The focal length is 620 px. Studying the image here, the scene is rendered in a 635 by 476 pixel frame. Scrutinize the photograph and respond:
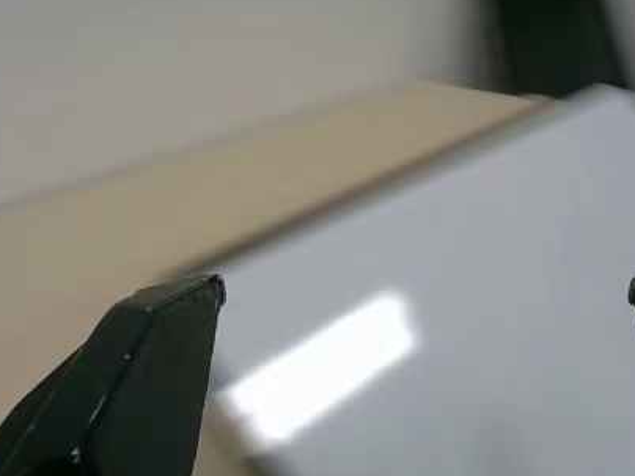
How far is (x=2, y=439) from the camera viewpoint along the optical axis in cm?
6.3

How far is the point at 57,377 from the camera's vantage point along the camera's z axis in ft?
0.23

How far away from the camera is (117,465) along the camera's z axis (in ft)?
0.21

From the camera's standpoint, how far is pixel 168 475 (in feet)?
0.26

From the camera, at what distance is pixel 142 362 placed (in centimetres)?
7.1

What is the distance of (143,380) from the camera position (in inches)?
2.82

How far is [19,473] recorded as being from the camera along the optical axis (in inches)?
2.31

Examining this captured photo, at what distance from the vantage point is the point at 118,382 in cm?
6.7

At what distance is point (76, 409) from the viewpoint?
0.06m
